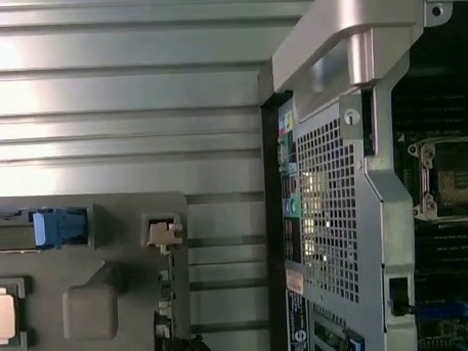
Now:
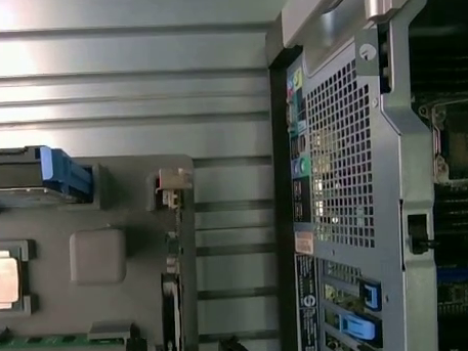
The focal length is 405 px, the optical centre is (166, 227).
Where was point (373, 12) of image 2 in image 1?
[356, 79]
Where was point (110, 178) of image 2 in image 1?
[105, 215]
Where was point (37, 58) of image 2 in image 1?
[36, 97]
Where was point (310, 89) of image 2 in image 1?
[300, 134]
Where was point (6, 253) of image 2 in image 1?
[3, 290]
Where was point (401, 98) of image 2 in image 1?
[385, 160]
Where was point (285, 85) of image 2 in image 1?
[276, 124]
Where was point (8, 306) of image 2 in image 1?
[5, 342]
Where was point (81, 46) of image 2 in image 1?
[81, 85]
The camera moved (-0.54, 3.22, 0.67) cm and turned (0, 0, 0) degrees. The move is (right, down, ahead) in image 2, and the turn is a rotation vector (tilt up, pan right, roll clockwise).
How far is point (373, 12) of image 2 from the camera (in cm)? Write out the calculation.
Match in image 1: (356, 79)
Lens distortion: small
Without the rotation = (356, 79) rotated by (0, 0, 0) degrees = (356, 79)
Parallax in y = 79 − 12 = 67 px
Pixels from centre = 79 − 227 = -148 px
Depth = (focal length × move down − pixels from centre × move ahead) / parallax = (405 × 3.22 − (-148) × 0.67) / 67 = (1304.1 − (-99.16)) / 67 = 1403.26 / 67 = 20.9 cm
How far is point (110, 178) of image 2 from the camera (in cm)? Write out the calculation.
Match in image 1: (105, 215)
Lens distortion: small
Without the rotation = (105, 215) rotated by (0, 0, 0) degrees = (105, 215)
Parallax in y = 215 − 178 = 37 px
Pixels from centre = 215 − 227 = -12 px
Depth = (focal length × move down − pixels from centre × move ahead) / parallax = (405 × 3.22 − (-12) × 0.67) / 37 = (1304.1 − (-8.04)) / 37 = 1312.14 / 37 = 35.5 cm
